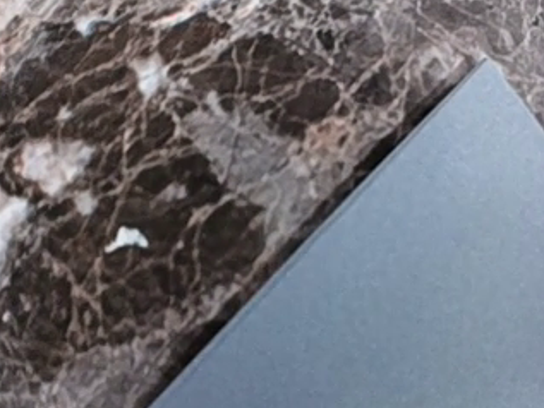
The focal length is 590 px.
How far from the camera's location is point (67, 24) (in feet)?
0.285

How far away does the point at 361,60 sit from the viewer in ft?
0.329

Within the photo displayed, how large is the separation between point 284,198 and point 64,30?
4.4cm

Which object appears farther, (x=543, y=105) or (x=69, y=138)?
(x=543, y=105)

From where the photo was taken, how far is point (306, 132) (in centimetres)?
9.6

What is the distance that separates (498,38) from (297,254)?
0.061 m

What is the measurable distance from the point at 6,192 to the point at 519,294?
90 millimetres

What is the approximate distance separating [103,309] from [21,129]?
30 millimetres

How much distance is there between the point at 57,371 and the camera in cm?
8.1

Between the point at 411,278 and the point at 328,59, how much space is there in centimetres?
4.0

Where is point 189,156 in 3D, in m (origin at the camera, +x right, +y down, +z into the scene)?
(-0.013, -0.007, 0.090)

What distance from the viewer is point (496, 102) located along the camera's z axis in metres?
0.107

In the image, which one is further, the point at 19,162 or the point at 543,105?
the point at 543,105

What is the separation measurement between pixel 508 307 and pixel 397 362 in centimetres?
2.5

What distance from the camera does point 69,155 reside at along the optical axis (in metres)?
0.085

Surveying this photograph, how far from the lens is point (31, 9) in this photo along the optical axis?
8.5cm

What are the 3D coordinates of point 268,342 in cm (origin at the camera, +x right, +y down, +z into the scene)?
(-0.1, 2.1, 8.9)

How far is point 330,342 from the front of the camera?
0.301 ft

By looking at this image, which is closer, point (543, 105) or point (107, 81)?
point (107, 81)

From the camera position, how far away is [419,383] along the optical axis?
9.5 cm

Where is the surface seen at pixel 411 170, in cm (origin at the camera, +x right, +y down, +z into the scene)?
(2.4, -0.6, 9.9)
